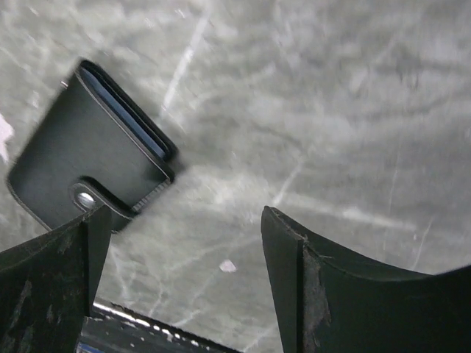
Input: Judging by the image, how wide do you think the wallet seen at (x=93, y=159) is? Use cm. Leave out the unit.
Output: 7.6
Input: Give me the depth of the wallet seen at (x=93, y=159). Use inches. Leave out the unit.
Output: 7.0
